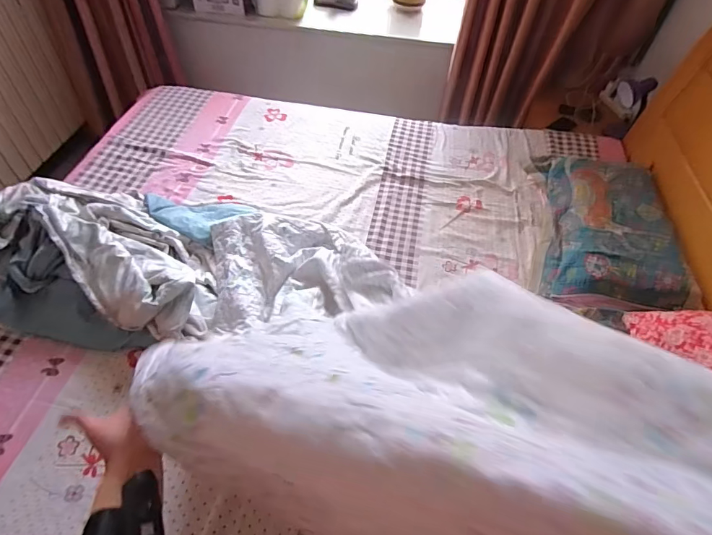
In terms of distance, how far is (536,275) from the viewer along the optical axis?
53.10 inches

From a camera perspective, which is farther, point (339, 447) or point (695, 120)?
point (695, 120)

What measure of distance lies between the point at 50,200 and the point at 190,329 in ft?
2.07

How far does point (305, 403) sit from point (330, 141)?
1.59m

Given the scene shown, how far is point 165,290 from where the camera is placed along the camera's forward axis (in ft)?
3.47

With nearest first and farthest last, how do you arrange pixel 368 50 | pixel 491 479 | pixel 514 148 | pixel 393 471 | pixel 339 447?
pixel 491 479 → pixel 393 471 → pixel 339 447 → pixel 514 148 → pixel 368 50

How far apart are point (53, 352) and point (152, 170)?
750mm

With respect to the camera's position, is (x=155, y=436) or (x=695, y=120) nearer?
(x=155, y=436)

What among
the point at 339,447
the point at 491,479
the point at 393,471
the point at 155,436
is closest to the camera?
the point at 491,479

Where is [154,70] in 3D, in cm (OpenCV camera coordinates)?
(-104.4, -101.8, 221.9)

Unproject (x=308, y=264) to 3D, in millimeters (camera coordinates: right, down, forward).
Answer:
(-136, -9, 1233)

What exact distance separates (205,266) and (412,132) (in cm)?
105.7

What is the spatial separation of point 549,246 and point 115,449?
1.32 m

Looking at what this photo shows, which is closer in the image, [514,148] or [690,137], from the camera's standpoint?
[690,137]

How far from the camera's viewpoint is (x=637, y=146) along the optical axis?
1719mm

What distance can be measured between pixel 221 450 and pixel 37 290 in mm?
1045

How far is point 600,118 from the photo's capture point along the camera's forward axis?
209.1 centimetres

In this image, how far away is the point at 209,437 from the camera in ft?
1.20

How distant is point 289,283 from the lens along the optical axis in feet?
3.93

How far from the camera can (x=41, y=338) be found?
3.626 feet

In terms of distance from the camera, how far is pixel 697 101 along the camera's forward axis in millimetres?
1477

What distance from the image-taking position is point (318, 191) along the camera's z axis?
61.26 inches

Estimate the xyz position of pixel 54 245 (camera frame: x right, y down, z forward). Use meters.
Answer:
(-0.775, -0.057, 1.102)
